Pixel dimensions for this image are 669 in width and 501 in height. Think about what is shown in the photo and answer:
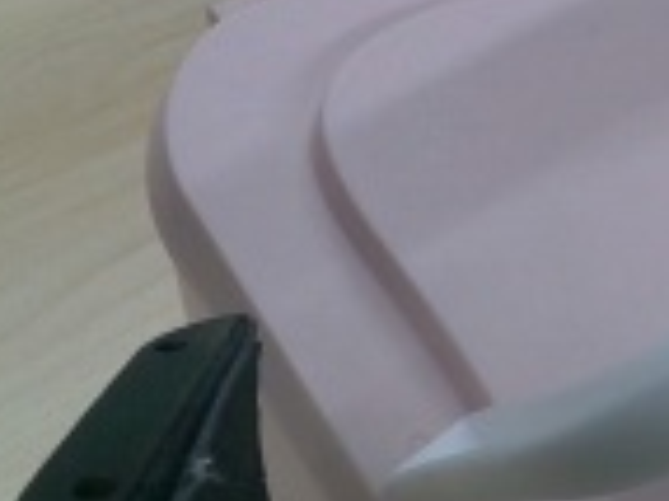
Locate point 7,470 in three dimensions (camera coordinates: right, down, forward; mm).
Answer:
(-86, 59, 275)

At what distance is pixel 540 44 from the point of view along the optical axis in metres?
0.16

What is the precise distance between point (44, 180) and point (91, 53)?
44 mm

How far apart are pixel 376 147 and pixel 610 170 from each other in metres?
0.04

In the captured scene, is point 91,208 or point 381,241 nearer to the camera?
point 381,241

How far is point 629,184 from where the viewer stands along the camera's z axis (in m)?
0.15

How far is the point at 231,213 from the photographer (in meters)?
0.15

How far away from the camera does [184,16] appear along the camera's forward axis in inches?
13.04

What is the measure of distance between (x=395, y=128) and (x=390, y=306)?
27 mm

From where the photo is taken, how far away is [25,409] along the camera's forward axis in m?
0.28

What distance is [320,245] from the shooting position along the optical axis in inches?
5.81

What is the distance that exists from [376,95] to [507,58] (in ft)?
0.07

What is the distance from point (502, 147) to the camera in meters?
0.15

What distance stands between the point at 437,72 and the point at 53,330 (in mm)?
171

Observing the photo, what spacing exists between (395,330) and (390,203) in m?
0.02

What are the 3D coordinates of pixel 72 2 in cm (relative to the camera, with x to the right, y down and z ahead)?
(-7.9, -7.6, 32.8)

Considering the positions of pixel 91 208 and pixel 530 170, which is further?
pixel 91 208

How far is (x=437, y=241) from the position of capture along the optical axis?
0.15 meters

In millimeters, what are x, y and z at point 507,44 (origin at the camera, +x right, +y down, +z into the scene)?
(27, -32, 159)

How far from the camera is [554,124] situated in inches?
6.09
